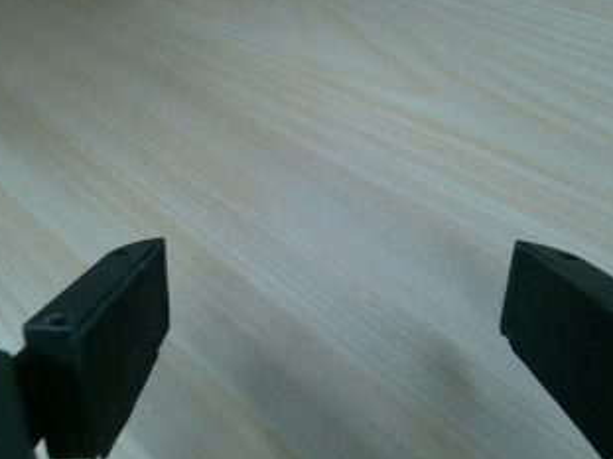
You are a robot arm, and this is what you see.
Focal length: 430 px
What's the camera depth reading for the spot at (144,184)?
The spot at (144,184) sits about 153 millimeters away.
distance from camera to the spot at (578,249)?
It's about 134 millimeters away.
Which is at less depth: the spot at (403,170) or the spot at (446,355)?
The spot at (446,355), I think.
